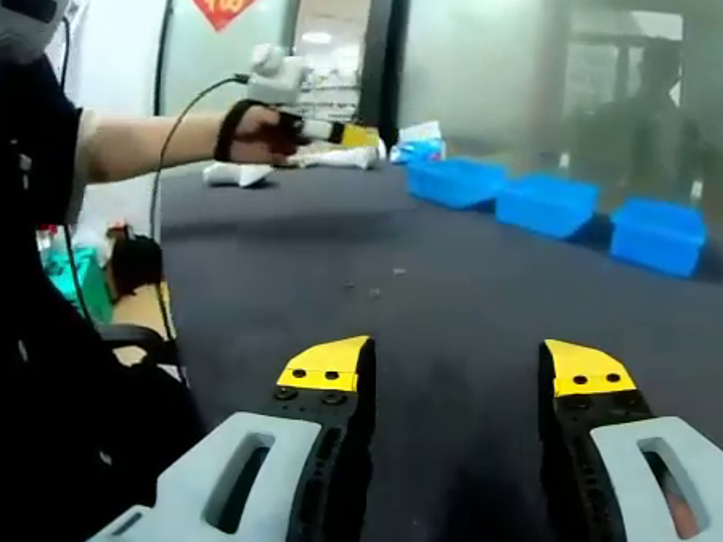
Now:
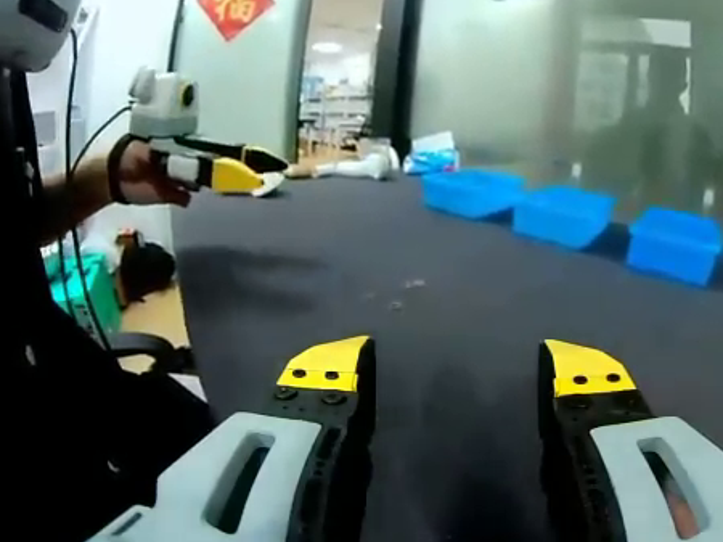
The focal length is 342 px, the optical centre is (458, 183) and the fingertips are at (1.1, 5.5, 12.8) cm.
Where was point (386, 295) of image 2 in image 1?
[366, 283]
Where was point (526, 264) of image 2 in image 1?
[510, 254]
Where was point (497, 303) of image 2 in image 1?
[479, 292]
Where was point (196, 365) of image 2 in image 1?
[183, 357]
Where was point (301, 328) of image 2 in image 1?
[286, 319]
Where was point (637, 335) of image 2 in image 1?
[622, 326]
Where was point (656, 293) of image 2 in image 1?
[639, 284]
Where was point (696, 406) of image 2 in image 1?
[687, 399]
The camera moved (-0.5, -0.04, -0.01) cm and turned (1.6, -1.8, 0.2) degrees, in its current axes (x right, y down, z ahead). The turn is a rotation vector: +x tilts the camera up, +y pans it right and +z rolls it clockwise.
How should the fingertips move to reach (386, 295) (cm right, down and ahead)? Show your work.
Same point in image 1: (366, 283)
Lens distortion: small
With the camera's turn undone = (366, 283) rotated by (-1.6, 1.8, -0.2) degrees = (377, 293)
Shift in x = 377 - 386 = -9 px, too small to triangulate
Depth ≈ 27.9 cm
Right of the camera ≈ -6.2 cm
Down from the camera ≈ 9.6 cm
From the fingertips = (right, down, depth) - fingertips = (-6.2, 9.6, 27.9) - (1.1, 5.5, 12.8) = (-7.3, 4.1, 15.1) cm
Would closing now pinch that exact spot? no
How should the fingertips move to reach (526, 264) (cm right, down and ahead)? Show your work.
Same point in image 1: (510, 254)
Lens distortion: small
With the camera's turn undone = (510, 254) rotated by (-1.6, 1.8, -0.2) degrees = (522, 264)
Shift in x = 522 - 526 = -4 px, too small to triangulate
Depth ≈ 37.0 cm
Right of the camera ≈ 7.6 cm
Down from the camera ≈ 9.0 cm
From the fingertips = (right, down, depth) - fingertips = (7.6, 9.0, 37.0) - (1.1, 5.5, 12.8) = (6.5, 3.5, 24.2) cm
Would closing now pinch that exact spot? no
